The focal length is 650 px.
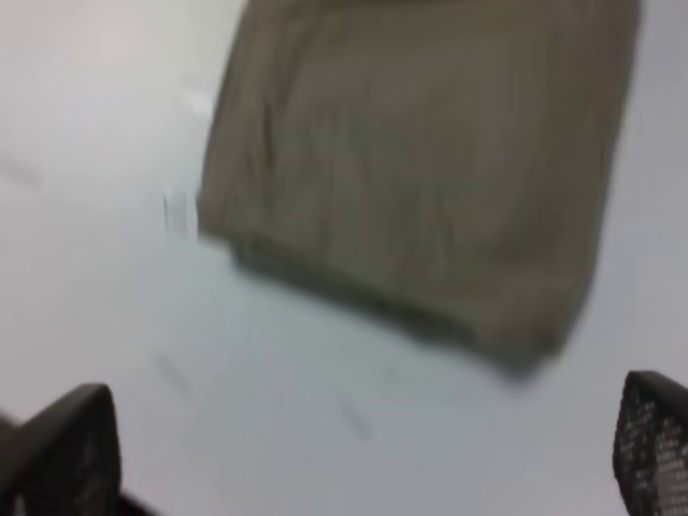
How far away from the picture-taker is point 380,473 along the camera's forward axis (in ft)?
1.375

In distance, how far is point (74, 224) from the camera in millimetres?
442

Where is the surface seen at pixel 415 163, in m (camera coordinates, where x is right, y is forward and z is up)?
(0.043, 0.410, 0.059)

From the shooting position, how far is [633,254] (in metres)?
0.438

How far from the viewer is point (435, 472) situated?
0.419 m

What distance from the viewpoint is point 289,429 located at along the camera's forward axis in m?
0.424

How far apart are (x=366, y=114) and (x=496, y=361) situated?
181 mm

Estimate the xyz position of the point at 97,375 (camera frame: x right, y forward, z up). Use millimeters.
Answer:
(-163, 431, -77)

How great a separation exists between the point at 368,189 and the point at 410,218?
0.033 m

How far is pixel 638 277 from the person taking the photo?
1.431 feet

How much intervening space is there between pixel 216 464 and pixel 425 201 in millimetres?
214

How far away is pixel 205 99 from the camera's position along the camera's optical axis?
0.450 meters

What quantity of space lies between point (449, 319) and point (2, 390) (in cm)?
29.4

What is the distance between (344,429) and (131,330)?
0.505 feet

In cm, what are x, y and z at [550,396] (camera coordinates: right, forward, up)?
(13.2, 42.6, -8.9)

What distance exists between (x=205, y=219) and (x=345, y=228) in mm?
86

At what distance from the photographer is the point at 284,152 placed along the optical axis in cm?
42.0

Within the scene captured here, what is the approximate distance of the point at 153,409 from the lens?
0.428 m
